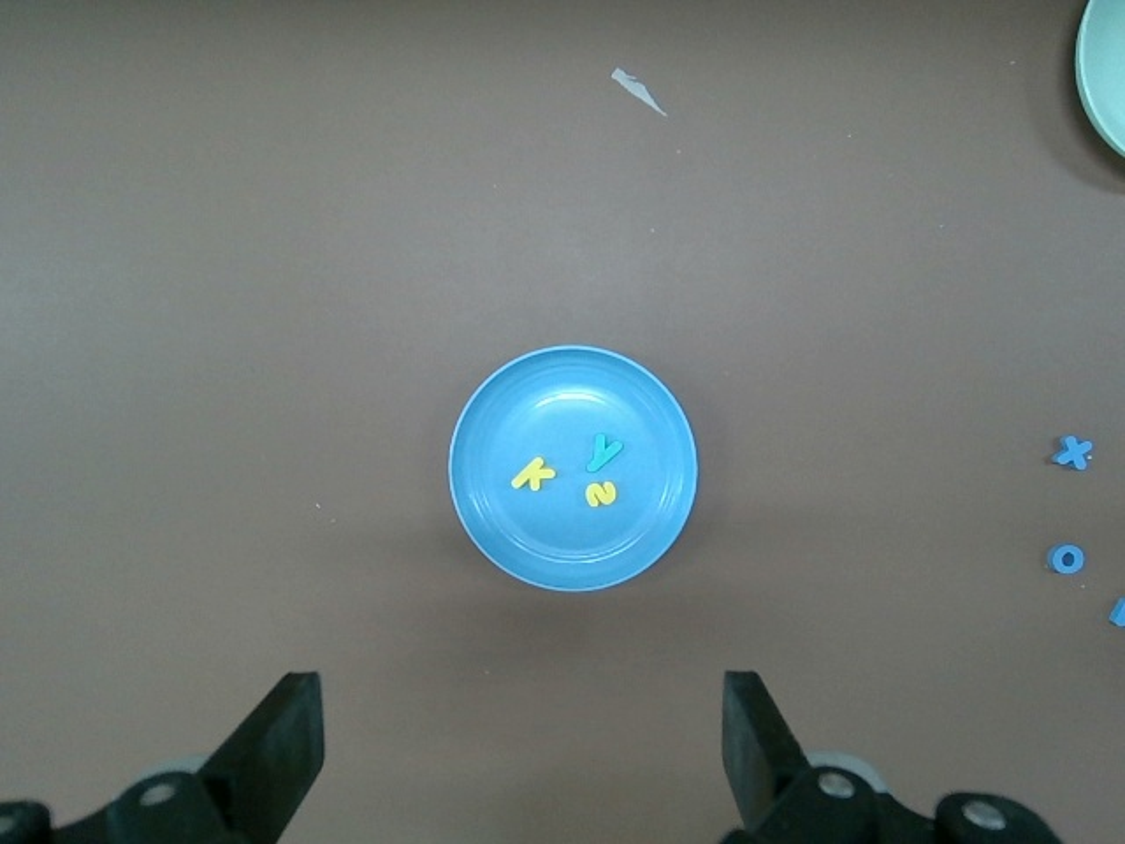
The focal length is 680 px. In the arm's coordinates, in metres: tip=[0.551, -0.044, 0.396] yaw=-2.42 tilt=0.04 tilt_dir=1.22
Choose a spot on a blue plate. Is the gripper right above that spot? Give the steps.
Blue plate: pixel (572, 452)
Going straight down, the gripper lands at: (574, 452)
Error right in the picture ≈ -0.002 m
Error up in the picture ≈ 0.001 m
Picture right, in the arm's axes = (cos(yaw), sin(yaw)) = (cos(-2.42), sin(-2.42)) = (-0.751, -0.661)
Picture up, in the arm's axes = (-sin(yaw), cos(yaw)) = (0.661, -0.751)
Move = error right × picture right + error up × picture up = -0.002 × (-0.751, -0.661) + 0.001 × (0.661, -0.751) = (0.002, 0.001) m
Goal = tip + move = (0.551, -0.044) + (0.002, 0.001) = (0.553, -0.043) m
Distance to move = √(0.002² + 0.001²) = 0.002 m
Lined up (within 0.02 m)? 0.002 < 0.02, so yes
